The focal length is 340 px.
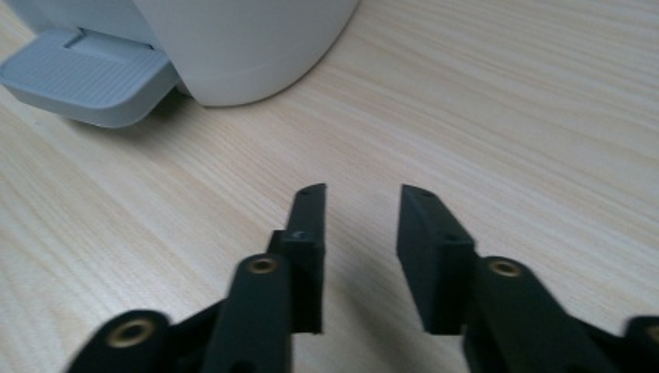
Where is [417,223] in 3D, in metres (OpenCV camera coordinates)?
(0.021, 0.009, 0.082)

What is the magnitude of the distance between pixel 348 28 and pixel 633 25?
15.6 centimetres

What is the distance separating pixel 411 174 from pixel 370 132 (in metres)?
0.028

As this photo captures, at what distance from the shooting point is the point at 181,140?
6.22 inches

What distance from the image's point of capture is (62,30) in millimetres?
152

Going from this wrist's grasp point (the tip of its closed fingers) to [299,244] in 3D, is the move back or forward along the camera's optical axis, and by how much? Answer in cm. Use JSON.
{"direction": "back", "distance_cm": 4.1}

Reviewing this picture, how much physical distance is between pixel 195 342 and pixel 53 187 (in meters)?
0.129

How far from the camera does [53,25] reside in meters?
0.152

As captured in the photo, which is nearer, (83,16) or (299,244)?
(299,244)

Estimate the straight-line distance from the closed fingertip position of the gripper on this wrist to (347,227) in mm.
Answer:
22

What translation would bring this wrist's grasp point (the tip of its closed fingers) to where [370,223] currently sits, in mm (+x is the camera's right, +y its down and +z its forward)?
(8, 8, 21)

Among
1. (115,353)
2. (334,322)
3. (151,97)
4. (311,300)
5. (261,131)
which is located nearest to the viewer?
(115,353)

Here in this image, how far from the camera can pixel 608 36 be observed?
0.181 meters

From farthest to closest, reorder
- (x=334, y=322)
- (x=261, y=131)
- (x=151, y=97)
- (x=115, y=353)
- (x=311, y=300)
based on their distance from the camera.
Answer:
(x=261, y=131) > (x=151, y=97) > (x=334, y=322) > (x=311, y=300) > (x=115, y=353)

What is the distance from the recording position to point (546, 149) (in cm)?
14.6

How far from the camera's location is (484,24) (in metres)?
0.191

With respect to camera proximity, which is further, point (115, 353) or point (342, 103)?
point (342, 103)

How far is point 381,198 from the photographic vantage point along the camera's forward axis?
138 mm

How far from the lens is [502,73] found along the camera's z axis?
17.1 cm

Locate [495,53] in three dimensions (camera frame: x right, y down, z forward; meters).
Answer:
(0.088, -0.070, 0.178)

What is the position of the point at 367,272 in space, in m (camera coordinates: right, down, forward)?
(0.014, 0.032, 0.123)

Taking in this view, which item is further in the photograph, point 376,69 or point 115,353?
point 376,69

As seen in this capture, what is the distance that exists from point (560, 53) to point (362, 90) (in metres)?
0.107

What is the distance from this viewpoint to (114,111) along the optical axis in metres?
0.128

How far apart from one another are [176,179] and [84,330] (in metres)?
0.064

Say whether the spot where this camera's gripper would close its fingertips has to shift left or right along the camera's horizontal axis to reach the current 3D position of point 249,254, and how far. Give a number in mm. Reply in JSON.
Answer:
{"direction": "left", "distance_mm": 39}

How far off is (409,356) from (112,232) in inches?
4.81
